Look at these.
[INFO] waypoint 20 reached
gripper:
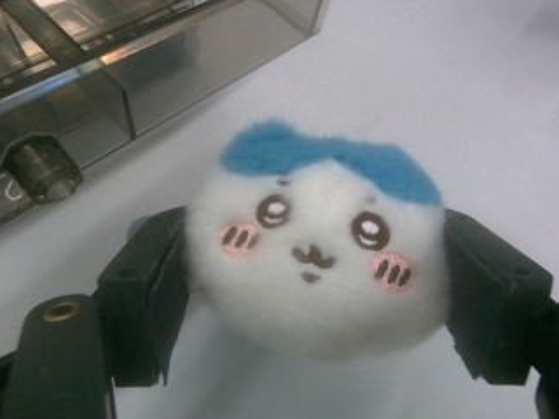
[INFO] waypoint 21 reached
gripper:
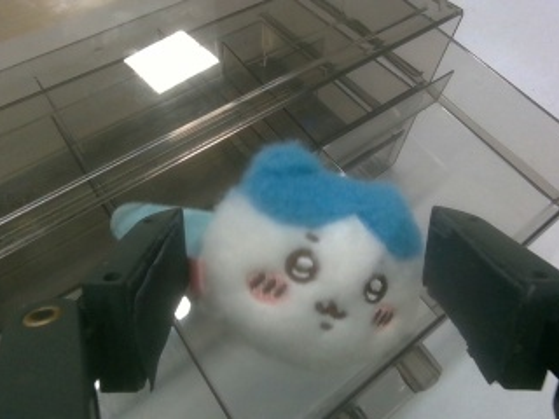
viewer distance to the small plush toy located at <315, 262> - 8.0 cm
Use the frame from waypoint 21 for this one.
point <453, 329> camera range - 19.5 cm
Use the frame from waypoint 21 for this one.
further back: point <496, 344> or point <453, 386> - Point <453, 386>
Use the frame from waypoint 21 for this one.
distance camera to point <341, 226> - 8.2 cm
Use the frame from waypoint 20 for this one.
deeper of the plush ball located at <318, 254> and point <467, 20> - Point <467, 20>
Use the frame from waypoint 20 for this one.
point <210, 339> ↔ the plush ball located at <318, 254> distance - 8.8 cm
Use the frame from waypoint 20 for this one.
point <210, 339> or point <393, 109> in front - Point <210, 339>
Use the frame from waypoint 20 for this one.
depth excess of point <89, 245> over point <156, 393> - 2.2 cm
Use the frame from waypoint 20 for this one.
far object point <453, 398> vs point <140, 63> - Point <453, 398>
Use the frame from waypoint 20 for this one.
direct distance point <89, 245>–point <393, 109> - 17.7 cm
